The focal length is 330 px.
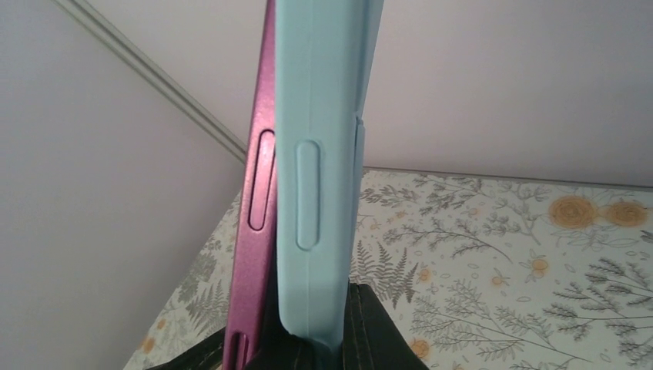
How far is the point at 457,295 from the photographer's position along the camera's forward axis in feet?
1.153

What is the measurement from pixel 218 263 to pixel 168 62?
0.379 meters

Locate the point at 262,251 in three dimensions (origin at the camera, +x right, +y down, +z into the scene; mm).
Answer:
(-12, 11, 60)

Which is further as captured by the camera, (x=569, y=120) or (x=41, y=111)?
(x=41, y=111)

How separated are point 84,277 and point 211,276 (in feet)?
0.738

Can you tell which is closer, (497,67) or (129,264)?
(497,67)

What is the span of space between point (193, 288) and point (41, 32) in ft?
1.627

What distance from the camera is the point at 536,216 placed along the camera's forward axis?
35.1 centimetres

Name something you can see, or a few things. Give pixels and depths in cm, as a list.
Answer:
- phone case (327, 153): 4.9 cm

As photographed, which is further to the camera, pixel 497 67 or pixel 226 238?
pixel 226 238

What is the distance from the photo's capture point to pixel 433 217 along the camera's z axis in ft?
1.386

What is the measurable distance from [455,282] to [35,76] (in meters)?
0.691

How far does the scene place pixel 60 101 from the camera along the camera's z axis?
55.0cm

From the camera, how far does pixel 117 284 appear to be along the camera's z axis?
63.3 cm

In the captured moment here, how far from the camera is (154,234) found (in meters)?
0.673

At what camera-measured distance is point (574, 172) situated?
34.5 centimetres

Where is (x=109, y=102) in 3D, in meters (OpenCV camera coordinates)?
(-0.399, -0.155, 0.599)

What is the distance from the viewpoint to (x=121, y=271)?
636 millimetres
